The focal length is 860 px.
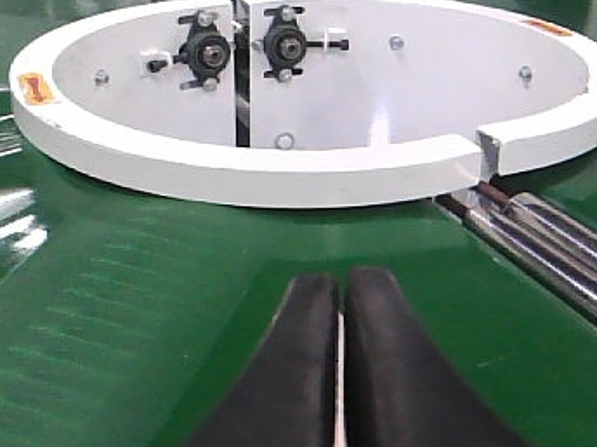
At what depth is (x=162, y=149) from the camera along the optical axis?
2.220 ft

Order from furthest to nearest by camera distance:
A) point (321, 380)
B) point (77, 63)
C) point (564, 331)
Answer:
point (77, 63) → point (564, 331) → point (321, 380)

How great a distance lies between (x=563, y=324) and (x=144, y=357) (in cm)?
25.8

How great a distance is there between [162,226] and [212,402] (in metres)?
0.198

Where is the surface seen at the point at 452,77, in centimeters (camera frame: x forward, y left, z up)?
(111.8, -20.6, 19.4)

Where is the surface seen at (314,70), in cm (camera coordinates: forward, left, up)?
(116.4, -2.3, 21.1)

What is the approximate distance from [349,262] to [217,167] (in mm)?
129

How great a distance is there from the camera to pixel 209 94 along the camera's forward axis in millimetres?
1116

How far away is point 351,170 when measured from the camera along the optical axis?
654mm

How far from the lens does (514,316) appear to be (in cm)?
55.4

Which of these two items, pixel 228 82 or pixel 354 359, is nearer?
pixel 354 359

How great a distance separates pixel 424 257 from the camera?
616 mm

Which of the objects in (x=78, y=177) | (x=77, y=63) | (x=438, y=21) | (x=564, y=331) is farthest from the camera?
(x=438, y=21)

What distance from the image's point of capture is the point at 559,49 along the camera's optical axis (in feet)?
3.192

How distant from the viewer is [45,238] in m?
0.630

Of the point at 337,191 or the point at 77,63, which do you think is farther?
the point at 77,63

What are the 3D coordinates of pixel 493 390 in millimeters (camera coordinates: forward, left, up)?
(491, -110, -93)

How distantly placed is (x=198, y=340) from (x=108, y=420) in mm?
77

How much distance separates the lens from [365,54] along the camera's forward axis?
1158 millimetres

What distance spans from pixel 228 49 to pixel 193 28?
0.052 metres

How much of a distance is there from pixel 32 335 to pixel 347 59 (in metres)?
0.731

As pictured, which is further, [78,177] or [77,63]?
[77,63]

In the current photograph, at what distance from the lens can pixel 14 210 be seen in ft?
2.181
